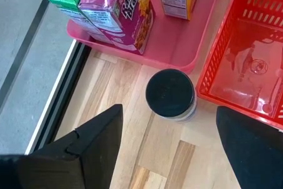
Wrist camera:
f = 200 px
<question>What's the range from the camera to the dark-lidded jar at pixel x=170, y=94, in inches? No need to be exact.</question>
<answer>7 in</answer>
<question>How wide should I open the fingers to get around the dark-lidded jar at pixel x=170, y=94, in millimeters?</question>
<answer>45 mm</answer>
